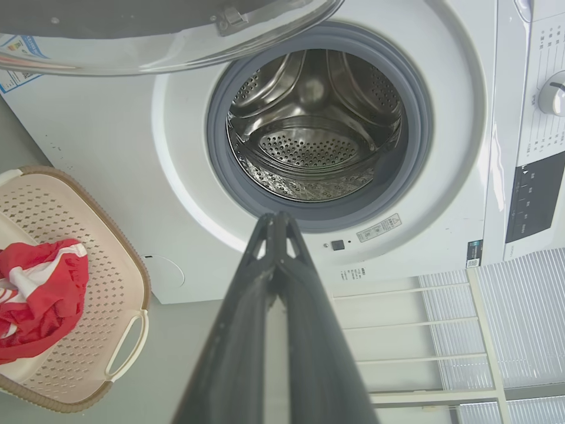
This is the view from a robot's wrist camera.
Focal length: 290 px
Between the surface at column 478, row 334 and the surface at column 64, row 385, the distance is 200.9 centimetres.
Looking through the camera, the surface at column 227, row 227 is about 56.2 centimetres away.
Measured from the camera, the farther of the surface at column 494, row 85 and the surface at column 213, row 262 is the surface at column 213, row 262.
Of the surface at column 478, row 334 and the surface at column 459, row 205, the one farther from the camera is the surface at column 478, row 334.
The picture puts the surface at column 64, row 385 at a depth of 39.7 centimetres.
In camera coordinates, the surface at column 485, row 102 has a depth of 37.8 centimetres.
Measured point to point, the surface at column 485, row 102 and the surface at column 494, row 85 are 2.3 centimetres apart.
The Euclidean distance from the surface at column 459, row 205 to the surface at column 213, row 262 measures 46.6 centimetres.
